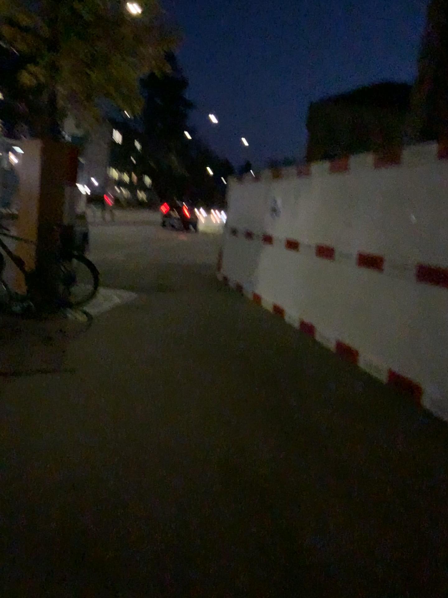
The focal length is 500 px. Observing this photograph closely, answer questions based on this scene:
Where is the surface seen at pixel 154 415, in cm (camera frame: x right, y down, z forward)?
(-46, 82, 331)

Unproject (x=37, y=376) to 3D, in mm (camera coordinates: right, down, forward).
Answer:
(-1414, 636, 3783)

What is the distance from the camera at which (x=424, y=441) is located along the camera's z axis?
3.40 metres

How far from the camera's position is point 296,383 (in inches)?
171

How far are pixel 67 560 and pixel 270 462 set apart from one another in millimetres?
1302

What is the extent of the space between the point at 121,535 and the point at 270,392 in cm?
212

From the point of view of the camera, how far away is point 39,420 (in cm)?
305

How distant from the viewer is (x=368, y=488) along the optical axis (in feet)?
8.84

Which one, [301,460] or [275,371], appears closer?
[301,460]

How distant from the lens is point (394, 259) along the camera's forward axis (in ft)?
15.0

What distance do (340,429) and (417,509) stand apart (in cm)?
94

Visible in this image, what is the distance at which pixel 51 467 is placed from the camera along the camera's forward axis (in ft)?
8.35

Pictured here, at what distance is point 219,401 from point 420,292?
1.93 meters

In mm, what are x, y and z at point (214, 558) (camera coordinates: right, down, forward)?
(-35, 1080, 2021)

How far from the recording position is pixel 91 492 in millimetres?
2357

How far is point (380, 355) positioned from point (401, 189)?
153 centimetres

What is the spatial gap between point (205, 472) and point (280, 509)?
46 cm

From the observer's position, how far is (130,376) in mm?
4012

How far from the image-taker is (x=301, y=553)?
210 cm
